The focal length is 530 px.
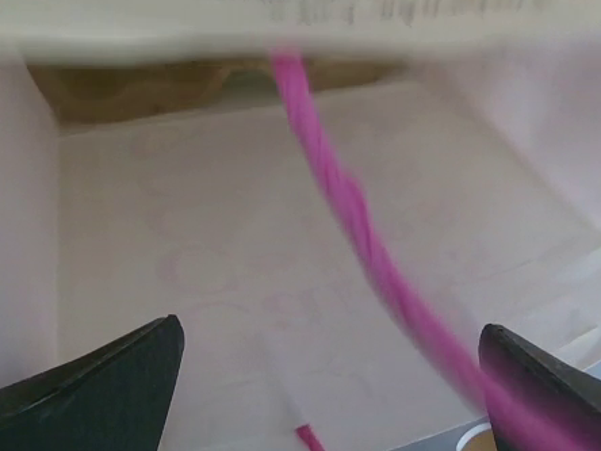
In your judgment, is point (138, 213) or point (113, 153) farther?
point (113, 153)

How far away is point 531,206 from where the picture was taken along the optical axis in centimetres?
25.5

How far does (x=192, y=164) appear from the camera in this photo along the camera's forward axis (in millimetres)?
304

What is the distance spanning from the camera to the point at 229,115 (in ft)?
1.09

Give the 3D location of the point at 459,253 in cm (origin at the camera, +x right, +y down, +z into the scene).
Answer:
(7.7, 1.4, 25.1)

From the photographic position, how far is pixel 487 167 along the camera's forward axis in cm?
27.4

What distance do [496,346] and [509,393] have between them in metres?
0.01

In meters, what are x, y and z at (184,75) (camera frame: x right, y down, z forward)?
(-0.065, -0.085, 0.315)

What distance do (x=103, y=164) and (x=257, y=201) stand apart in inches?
3.37

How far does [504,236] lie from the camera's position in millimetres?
251

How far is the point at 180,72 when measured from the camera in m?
0.31

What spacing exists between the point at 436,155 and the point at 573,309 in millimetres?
110

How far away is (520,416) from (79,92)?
0.918ft

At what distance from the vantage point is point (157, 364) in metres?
0.13

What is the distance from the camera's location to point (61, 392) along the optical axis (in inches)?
3.66

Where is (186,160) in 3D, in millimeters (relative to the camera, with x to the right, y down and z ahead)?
(-63, -36, 307)

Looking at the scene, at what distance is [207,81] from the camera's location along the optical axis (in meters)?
0.32

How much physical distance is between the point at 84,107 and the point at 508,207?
0.23 meters

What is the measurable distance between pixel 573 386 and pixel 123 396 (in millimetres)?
90
